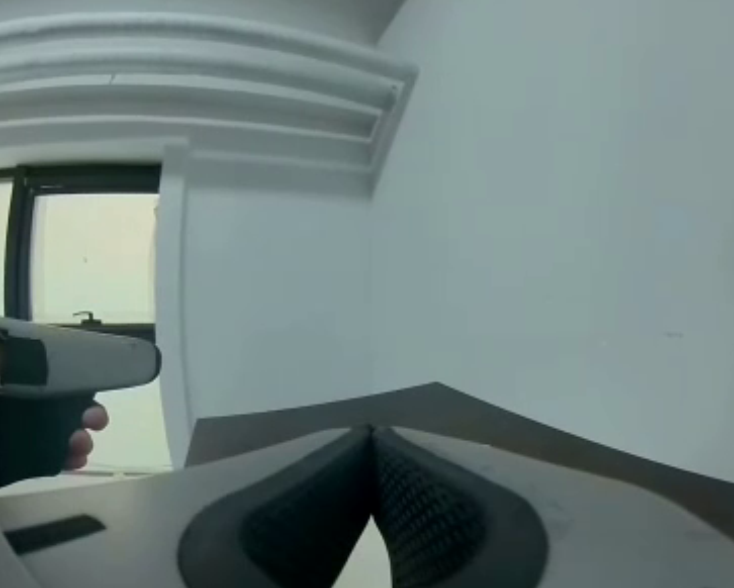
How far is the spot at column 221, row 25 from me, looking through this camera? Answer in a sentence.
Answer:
The range from the camera to the spot at column 221, row 25 is 82.8 centimetres.
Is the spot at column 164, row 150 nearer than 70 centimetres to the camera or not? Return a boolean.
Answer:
False
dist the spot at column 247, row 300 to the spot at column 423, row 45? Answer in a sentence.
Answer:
A string stretched from the spot at column 247, row 300 to the spot at column 423, row 45 would measure 144.7 centimetres.
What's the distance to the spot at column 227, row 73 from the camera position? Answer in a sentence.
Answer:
The range from the camera to the spot at column 227, row 73 is 108.4 centimetres.
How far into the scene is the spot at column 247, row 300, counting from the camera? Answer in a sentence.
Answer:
The spot at column 247, row 300 has a depth from the camera of 144.4 centimetres.
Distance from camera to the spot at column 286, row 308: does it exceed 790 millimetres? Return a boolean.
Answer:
True
